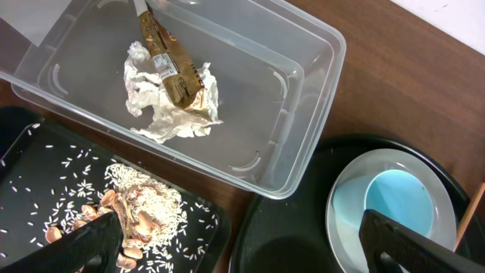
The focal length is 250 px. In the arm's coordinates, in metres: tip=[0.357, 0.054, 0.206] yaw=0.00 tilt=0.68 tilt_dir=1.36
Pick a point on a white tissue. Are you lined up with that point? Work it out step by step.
White tissue: at (176, 122)
Spot straight below the gripper: (212, 199)
Offset right in the picture ≈ -0.044 m
Offset up in the picture ≈ 0.082 m
Picture right, in the arm's axes = (cos(yaw), sin(yaw)) = (cos(0.00), sin(0.00)) = (1.000, 0.000)
Picture up, in the arm's axes = (-sin(yaw), cos(yaw)) = (0.000, 1.000)
Move = offset right · picture right + offset up · picture up = -0.044 · (1.000, 0.000) + 0.082 · (0.000, 1.000) = (-0.044, 0.082) m
Goal = tip + move = (0.357, 0.054) + (-0.044, 0.082) = (0.313, 0.136) m
Length of the move = √((-0.044)² + 0.082²) = 0.093 m
Lined up (within 0.02 m)? 0.093 ≥ 0.02, so no
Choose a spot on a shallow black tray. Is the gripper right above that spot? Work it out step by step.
Shallow black tray: at (282, 243)
Spot straight below the gripper: (212, 199)
Offset right in the picture ≈ 0.089 m
Offset up in the picture ≈ -0.053 m
Picture right, in the arm's axes = (cos(yaw), sin(yaw)) = (cos(0.00), sin(0.00)) = (1.000, 0.000)
Picture up, in the arm's axes = (-sin(yaw), cos(yaw)) = (0.000, 1.000)
Move = offset right · picture right + offset up · picture up = 0.089 · (1.000, 0.000) + (-0.053) · (0.000, 1.000) = (0.089, -0.053) m
Goal = tip + move = (0.357, 0.054) + (0.089, -0.053) = (0.446, 0.001) m
Length of the move = √(0.089² + (-0.053)²) = 0.104 m
Lined up (within 0.02 m)? 0.104 ≥ 0.02, so no
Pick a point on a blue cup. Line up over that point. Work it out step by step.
Blue cup: at (389, 192)
Spot straight below the gripper: (212, 199)
Offset right in the picture ≈ 0.204 m
Offset up in the picture ≈ 0.011 m
Picture right, in the arm's axes = (cos(yaw), sin(yaw)) = (cos(0.00), sin(0.00)) = (1.000, 0.000)
Picture up, in the arm's axes = (-sin(yaw), cos(yaw)) = (0.000, 1.000)
Move = offset right · picture right + offset up · picture up = 0.204 · (1.000, 0.000) + 0.011 · (0.000, 1.000) = (0.204, 0.011) m
Goal = tip + move = (0.357, 0.054) + (0.204, 0.011) = (0.561, 0.065) m
Length of the move = √(0.204² + 0.011²) = 0.204 m
Lined up before moving (within 0.02 m)? 0.204 ≥ 0.02, so no
